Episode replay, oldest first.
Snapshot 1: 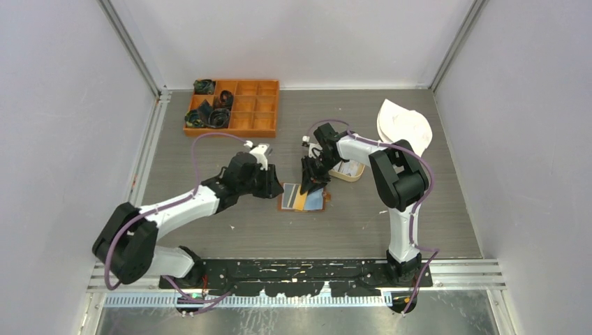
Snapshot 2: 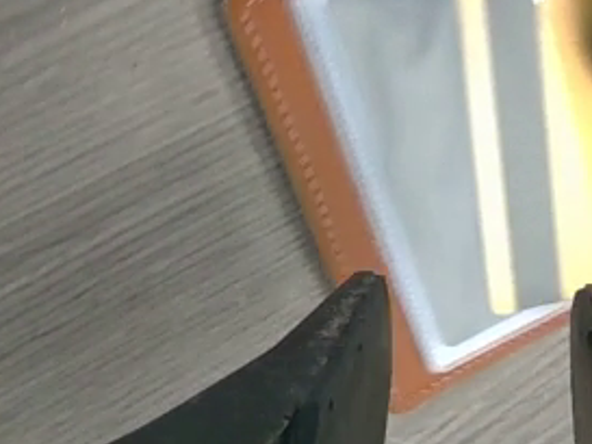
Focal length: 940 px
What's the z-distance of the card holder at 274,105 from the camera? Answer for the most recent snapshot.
20.1 cm
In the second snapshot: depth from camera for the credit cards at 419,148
20.6 cm
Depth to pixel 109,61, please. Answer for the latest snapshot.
20.0 cm
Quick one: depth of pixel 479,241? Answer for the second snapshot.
21.2 cm
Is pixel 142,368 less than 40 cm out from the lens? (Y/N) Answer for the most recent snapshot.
Y
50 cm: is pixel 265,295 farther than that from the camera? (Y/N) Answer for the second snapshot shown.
N
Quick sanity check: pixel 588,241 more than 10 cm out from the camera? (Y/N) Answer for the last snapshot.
Y
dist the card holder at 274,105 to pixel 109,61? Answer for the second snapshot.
3.4 cm
